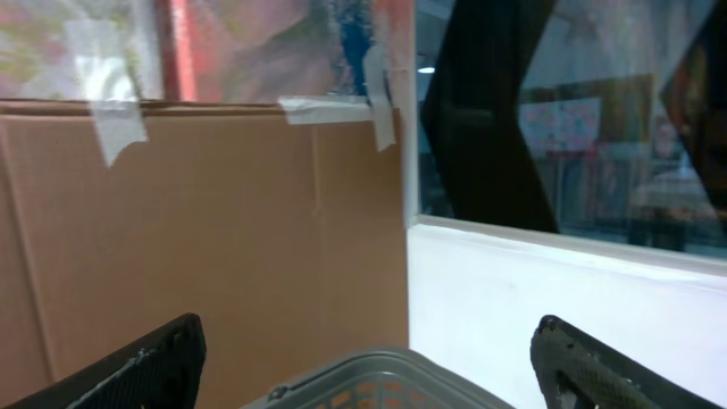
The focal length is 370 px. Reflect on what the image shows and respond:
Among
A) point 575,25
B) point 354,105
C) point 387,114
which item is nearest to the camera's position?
point 575,25

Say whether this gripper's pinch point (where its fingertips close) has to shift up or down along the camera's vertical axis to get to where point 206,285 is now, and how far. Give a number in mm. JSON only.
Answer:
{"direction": "down", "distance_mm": 79}

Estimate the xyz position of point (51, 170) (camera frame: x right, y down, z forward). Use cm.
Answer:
(-33.8, -3.6, 39.2)

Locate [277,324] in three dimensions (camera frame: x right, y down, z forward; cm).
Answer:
(-14.4, 19.5, 60.1)

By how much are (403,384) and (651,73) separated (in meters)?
0.53

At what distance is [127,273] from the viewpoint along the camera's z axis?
44.8 centimetres

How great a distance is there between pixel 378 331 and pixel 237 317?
32.1cm

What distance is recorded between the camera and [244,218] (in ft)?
1.78

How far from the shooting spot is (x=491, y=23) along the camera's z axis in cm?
64.0

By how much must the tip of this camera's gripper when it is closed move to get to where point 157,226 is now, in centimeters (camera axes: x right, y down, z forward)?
(-26.4, -0.6, 37.0)

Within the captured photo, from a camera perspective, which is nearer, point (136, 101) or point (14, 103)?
point (14, 103)

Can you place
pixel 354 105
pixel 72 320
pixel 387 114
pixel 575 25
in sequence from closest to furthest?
pixel 72 320 < pixel 575 25 < pixel 354 105 < pixel 387 114

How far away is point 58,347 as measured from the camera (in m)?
0.41

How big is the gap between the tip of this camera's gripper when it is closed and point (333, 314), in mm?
609

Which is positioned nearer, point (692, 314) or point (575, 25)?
point (692, 314)

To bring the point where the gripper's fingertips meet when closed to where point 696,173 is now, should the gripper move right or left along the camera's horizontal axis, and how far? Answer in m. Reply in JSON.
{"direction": "right", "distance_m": 0.432}

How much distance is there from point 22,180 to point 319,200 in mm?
376

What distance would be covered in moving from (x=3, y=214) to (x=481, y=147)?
67.3 cm

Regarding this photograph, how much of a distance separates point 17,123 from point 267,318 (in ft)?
1.29

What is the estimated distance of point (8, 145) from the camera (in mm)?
368

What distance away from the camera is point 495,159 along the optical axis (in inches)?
26.43

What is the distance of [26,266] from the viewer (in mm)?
385

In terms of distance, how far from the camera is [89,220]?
0.42 m

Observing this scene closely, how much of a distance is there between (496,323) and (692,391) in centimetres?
27.2

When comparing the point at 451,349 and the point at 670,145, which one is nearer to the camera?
the point at 670,145

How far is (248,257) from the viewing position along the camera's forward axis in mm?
554

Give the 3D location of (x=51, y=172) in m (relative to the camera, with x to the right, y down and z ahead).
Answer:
(-0.338, -0.035, 0.392)
